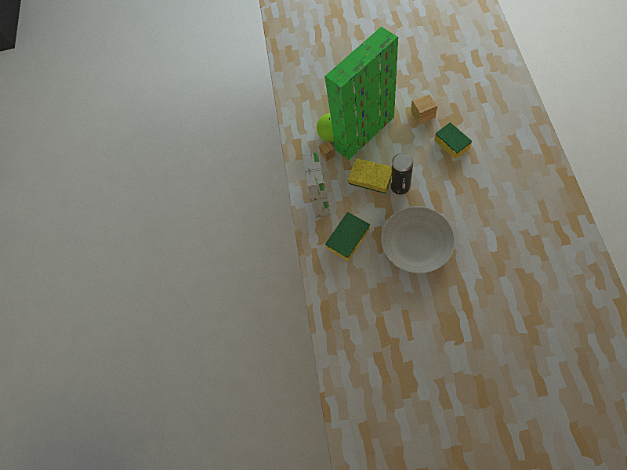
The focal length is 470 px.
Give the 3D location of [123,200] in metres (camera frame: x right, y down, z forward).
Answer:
(-0.852, -0.156, 2.130)

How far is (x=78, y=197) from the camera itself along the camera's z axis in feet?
7.11

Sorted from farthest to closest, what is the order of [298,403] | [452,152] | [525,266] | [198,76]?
[198,76] → [298,403] → [452,152] → [525,266]

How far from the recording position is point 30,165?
227.0cm

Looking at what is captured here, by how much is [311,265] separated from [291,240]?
705 mm

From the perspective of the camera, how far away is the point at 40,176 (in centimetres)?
223.8

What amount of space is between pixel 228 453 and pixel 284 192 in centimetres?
103.6

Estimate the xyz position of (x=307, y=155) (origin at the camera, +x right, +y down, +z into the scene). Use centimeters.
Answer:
(-1.5, -19.6, 117.2)

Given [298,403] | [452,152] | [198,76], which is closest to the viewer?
[452,152]

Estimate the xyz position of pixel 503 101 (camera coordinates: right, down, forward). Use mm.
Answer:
(550, -387, 1374)

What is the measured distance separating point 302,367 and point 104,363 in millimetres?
780

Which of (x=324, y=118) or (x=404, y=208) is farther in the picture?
(x=324, y=118)

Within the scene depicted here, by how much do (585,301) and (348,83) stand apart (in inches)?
30.02

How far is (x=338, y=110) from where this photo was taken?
1.17 m

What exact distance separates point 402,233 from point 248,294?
838 mm

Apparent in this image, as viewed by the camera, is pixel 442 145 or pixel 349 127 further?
pixel 442 145

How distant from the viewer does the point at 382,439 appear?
1.07 metres

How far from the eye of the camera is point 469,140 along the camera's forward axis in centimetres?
129.7

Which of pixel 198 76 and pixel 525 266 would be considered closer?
pixel 525 266

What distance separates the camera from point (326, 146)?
134.2cm

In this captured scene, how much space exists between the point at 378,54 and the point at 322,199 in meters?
0.37

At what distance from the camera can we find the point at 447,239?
47.86 inches

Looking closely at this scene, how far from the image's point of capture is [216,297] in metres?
1.90
